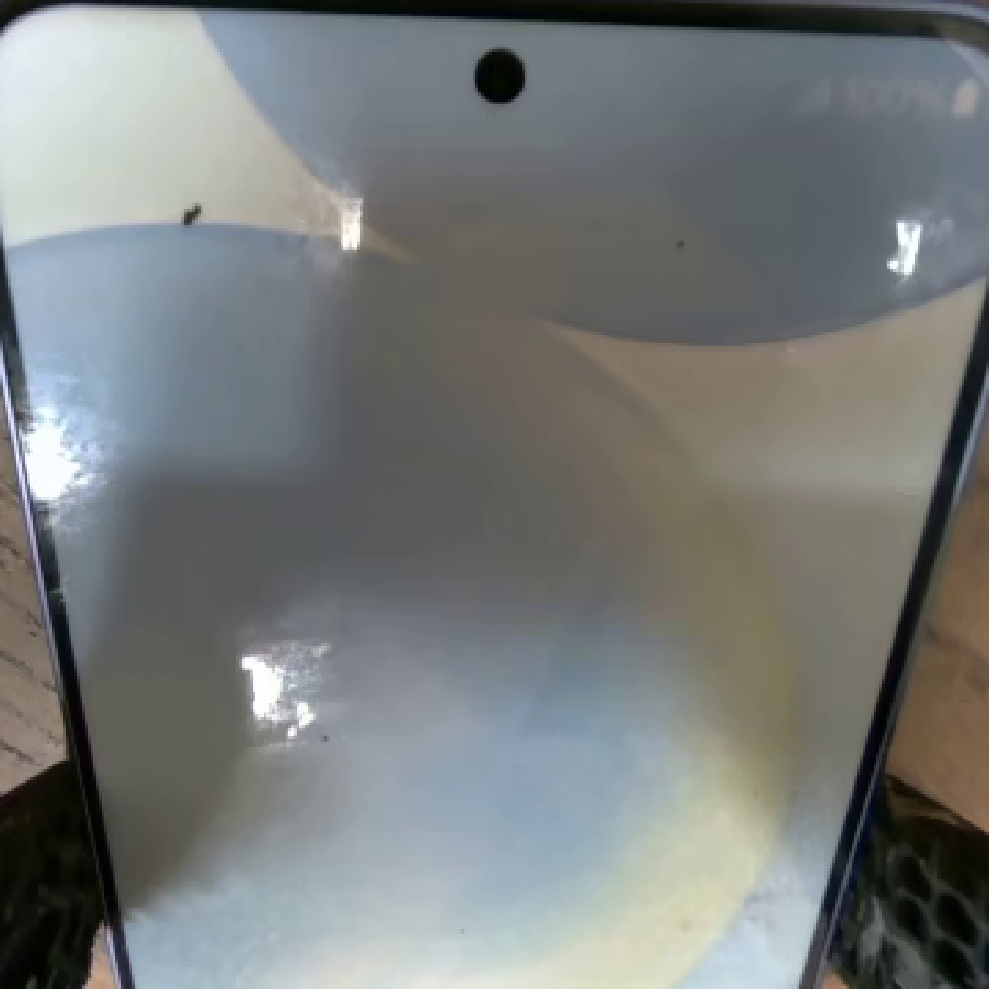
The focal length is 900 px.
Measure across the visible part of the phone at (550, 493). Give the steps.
True size ≈ 7.4 cm
Opposite edges: (23, 493), (957, 493)
Size in the image = 957 - 23 = 934 px
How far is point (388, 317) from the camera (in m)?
0.065
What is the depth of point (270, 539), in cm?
7.2
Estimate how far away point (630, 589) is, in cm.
7.3
